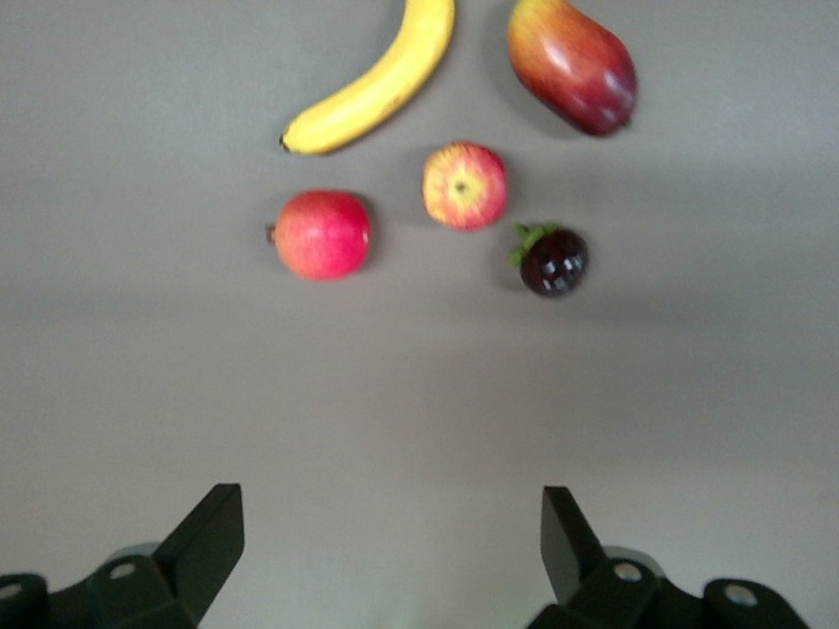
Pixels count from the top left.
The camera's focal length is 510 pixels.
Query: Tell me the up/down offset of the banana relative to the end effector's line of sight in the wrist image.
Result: 21.4 cm up
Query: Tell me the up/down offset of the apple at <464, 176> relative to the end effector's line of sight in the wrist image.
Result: 15.2 cm up
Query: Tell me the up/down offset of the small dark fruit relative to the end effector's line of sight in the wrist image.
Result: 9.3 cm up
